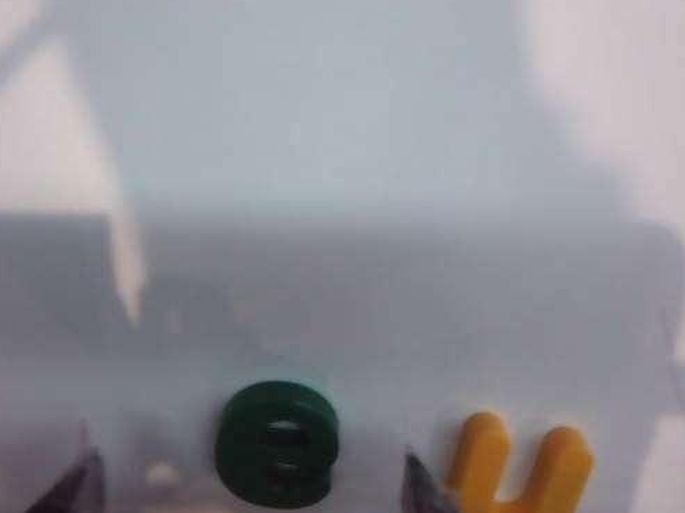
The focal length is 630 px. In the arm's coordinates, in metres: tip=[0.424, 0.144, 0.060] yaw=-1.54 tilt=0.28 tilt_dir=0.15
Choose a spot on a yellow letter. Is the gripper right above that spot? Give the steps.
Yellow letter: at (561, 483)
Going straight down, the gripper lands at: (262, 405)
Offset right in the image ~ 0.054 m
Offset up in the image ~ -0.015 m
Image right, in the arm's axes = (cos(yaw), sin(yaw)) = (cos(-1.54), sin(-1.54)) = (0.031, -1.000)
Image up, in the arm's axes = (-sin(yaw), cos(yaw)) = (1.000, 0.031)
Move = offset right * image right + offset up * image up = 0.054 * (0.031, -1.000) + (-0.015) * (1.000, 0.031) = (-0.013, -0.054) m
Goal = tip + move = (0.424, 0.144) + (-0.013, -0.054) = (0.411, 0.090) m
Distance to move = sqrt((-0.013)**2 + (-0.054)**2) = 0.056 m
Lined up (within 0.02 m)? 0.056 >= 0.02, so no
